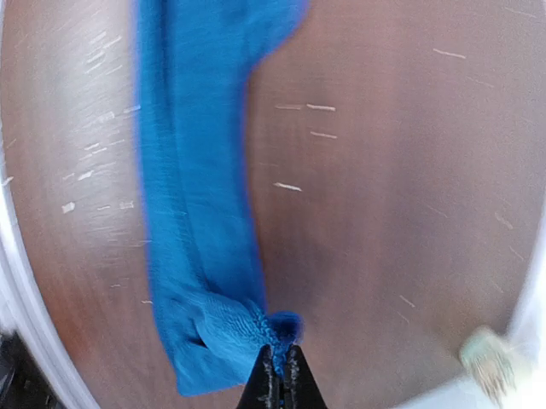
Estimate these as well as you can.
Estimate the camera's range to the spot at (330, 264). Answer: ~25.9 centimetres
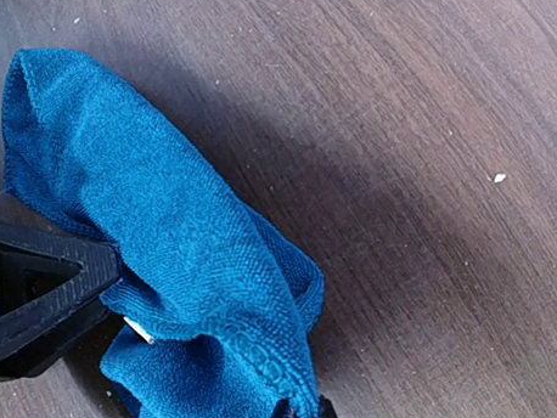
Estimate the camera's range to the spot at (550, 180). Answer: ~14.1 centimetres
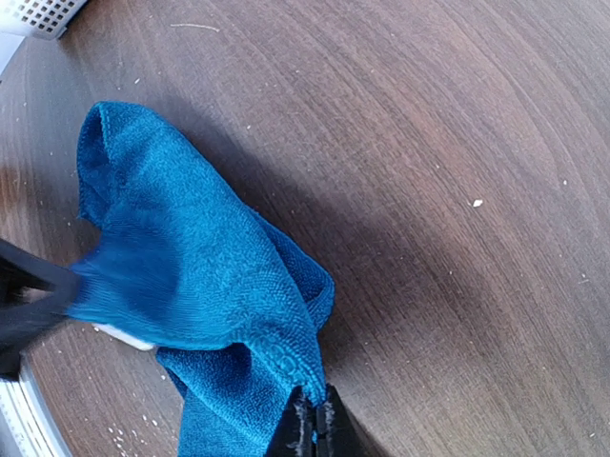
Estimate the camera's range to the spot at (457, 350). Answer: ~13.9 centimetres
